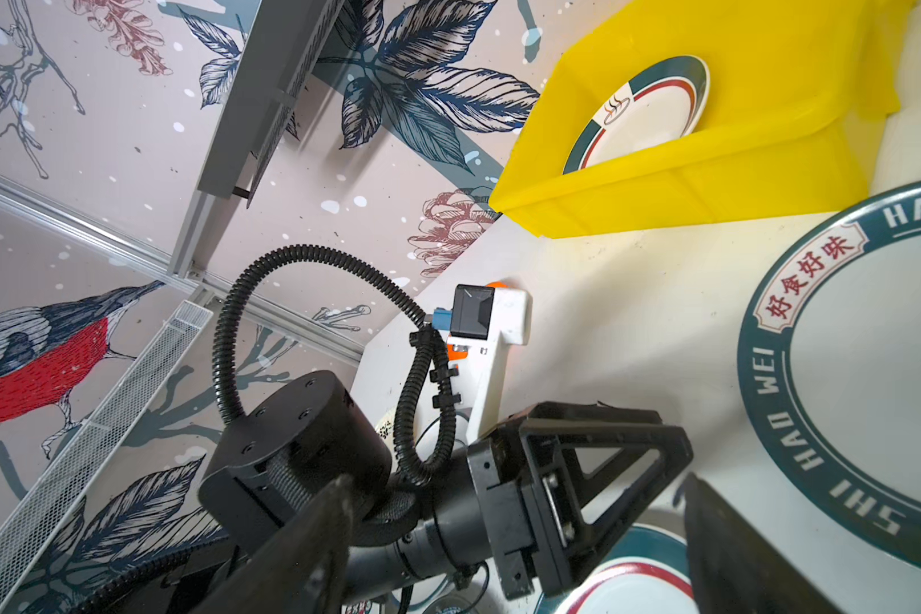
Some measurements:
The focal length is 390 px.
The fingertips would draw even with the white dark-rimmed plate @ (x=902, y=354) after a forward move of 10.1 cm.
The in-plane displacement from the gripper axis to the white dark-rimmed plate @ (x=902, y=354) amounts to 19.8 cm to the right and 3.3 cm down.
